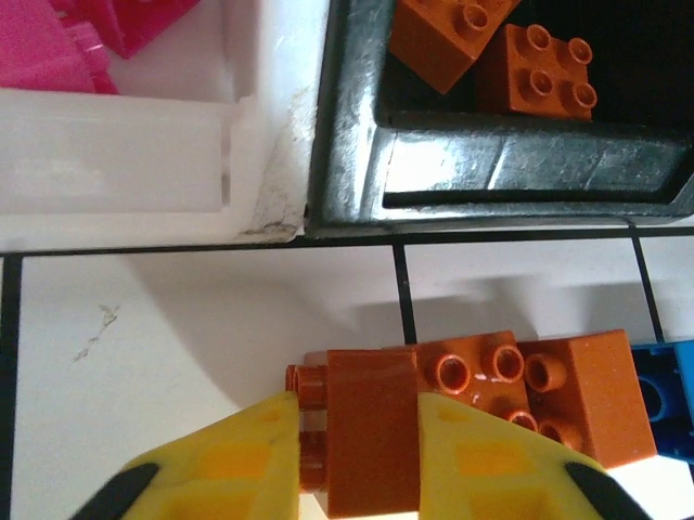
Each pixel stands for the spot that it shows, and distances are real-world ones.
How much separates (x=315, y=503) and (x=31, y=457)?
7.0 centimetres

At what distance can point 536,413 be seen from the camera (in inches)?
4.28

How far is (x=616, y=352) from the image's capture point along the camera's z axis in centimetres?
10.8

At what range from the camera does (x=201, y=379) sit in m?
0.107

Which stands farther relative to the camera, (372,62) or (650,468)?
(650,468)

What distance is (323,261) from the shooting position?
0.404ft

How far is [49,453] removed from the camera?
0.309 ft

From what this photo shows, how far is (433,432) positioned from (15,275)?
3.92 inches

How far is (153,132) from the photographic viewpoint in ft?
0.240

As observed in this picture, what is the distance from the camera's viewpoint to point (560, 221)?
4.56 inches

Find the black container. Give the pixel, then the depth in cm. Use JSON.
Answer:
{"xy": [347, 163], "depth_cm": 8.4}

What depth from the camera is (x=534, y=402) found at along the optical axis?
10.9 centimetres

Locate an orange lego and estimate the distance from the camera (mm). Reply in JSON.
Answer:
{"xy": [372, 432], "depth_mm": 82}

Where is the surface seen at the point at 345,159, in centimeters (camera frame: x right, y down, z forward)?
(0.0, -2.0, 8.3)

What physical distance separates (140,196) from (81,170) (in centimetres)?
1.0

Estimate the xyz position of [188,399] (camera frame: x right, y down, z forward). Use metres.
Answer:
(-0.039, 0.034, 0.105)

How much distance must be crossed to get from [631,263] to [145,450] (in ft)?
0.560

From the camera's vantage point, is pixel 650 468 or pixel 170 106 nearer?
pixel 170 106

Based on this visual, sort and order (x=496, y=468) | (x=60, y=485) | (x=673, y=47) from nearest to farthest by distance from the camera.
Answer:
(x=496, y=468) → (x=60, y=485) → (x=673, y=47)
